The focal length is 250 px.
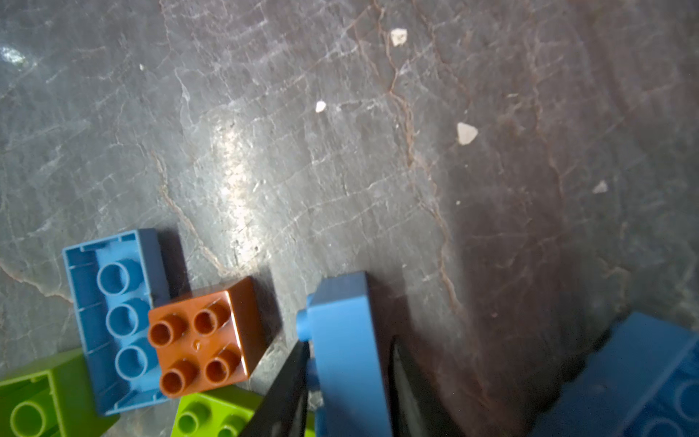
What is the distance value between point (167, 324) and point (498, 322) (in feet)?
0.42

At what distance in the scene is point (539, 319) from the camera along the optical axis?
103 millimetres

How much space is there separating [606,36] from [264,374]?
0.20 m

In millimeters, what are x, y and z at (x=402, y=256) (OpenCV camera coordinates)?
(25, 18, 105)

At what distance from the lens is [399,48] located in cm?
10.5

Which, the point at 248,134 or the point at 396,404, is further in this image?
the point at 248,134

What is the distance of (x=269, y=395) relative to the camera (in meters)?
0.07

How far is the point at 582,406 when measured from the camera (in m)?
0.09

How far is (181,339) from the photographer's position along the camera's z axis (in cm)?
8.9

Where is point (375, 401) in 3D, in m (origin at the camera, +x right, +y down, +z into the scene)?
(0.009, 0.052, 0.072)

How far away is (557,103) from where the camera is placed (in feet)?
0.34

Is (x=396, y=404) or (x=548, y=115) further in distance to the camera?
(x=548, y=115)

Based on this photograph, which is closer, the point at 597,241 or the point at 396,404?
the point at 396,404

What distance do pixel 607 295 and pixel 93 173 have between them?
0.23 meters

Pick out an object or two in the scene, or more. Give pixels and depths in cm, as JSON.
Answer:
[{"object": "blue lego", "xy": [344, 332], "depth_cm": 7.3}, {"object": "orange brick", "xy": [200, 337], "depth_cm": 8.9}, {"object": "blue brick", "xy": [113, 314], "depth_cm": 9.8}]

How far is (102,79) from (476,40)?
0.17 meters

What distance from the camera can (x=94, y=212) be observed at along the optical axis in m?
0.11

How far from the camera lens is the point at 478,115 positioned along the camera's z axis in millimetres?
104
